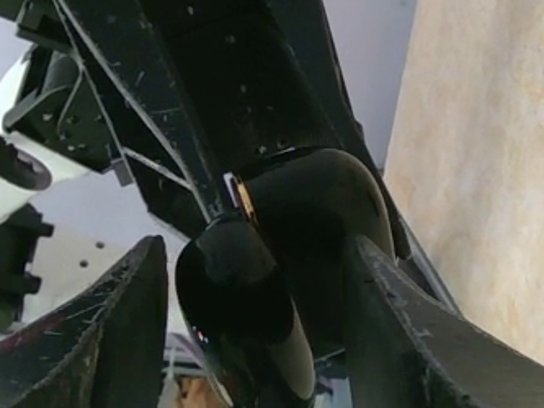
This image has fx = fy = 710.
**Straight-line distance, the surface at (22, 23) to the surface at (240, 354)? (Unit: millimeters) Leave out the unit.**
217

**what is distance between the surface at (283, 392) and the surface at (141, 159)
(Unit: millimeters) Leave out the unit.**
103

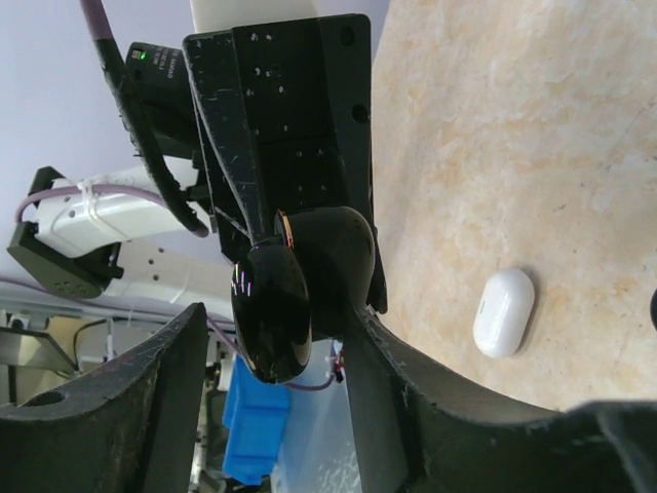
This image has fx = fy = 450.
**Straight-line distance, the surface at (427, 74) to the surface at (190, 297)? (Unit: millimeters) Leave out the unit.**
393

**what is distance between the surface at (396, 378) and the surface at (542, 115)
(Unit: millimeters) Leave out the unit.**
323

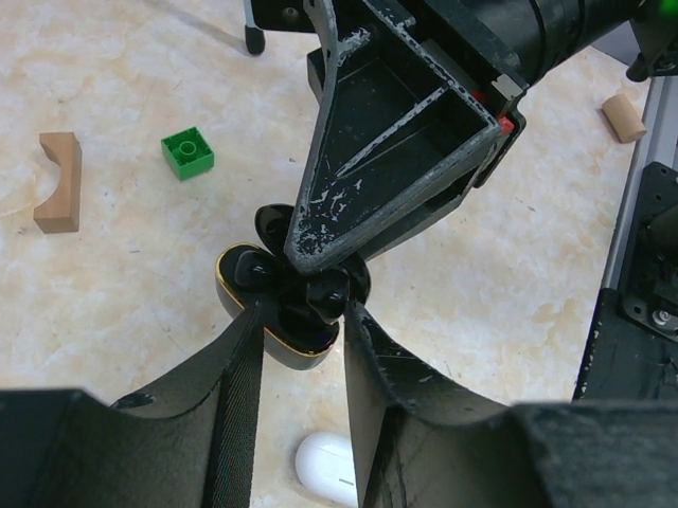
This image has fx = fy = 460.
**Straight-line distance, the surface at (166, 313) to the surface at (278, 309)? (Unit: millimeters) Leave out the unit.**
201

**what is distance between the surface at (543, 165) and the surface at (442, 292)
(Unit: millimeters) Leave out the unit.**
197

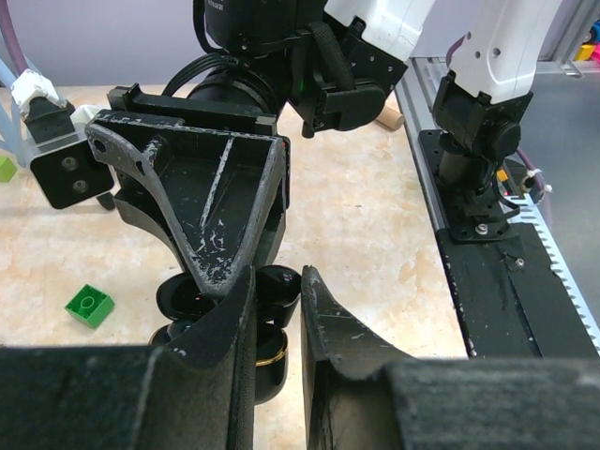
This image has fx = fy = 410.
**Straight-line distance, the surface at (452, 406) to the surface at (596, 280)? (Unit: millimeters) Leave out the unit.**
509

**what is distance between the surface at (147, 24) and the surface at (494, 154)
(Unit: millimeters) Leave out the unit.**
567

